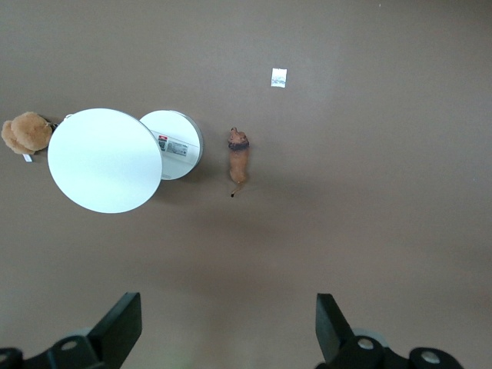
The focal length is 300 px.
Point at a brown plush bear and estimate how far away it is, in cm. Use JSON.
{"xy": [26, 134], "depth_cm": 49.2}
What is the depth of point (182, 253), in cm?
58.7
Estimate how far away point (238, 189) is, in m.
0.55
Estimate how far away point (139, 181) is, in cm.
32.9
